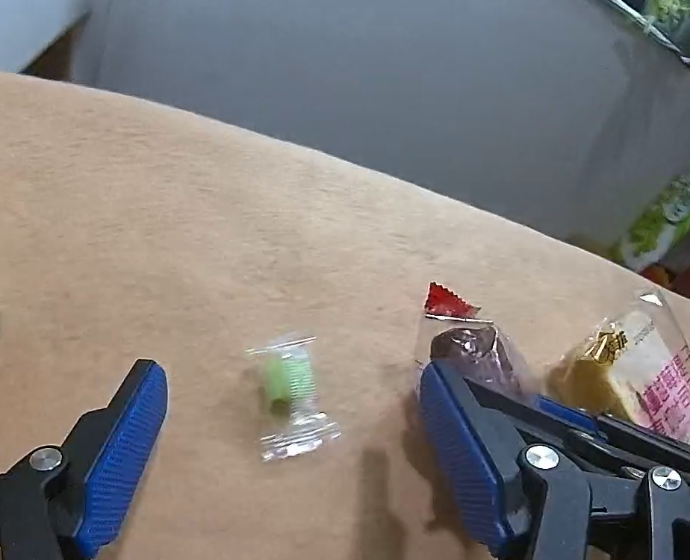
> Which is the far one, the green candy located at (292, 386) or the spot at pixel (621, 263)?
The spot at pixel (621, 263)
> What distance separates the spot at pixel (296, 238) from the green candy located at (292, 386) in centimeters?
6.5 centimetres
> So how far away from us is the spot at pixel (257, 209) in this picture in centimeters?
18.2 centimetres
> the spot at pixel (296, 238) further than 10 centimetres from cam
Yes
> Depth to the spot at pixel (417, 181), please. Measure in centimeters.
75.8 centimetres
